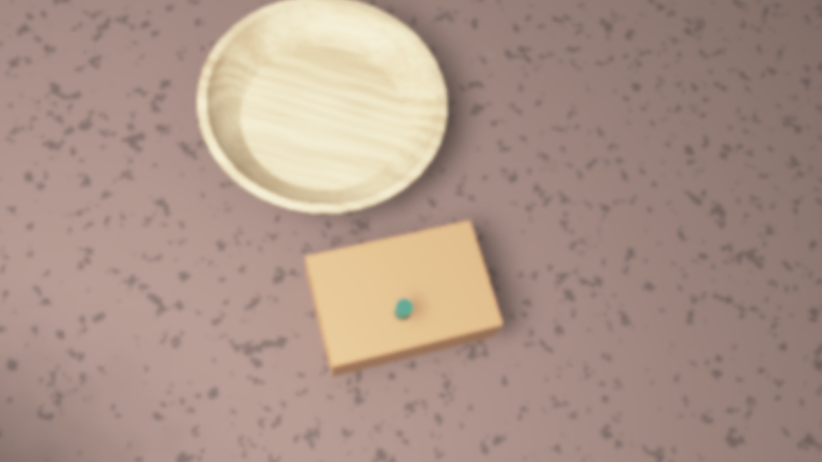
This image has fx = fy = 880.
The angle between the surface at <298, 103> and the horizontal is 0 deg.
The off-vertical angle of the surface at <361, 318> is 90 deg.
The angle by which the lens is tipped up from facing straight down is 23 deg.
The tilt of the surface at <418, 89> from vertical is 44 deg.
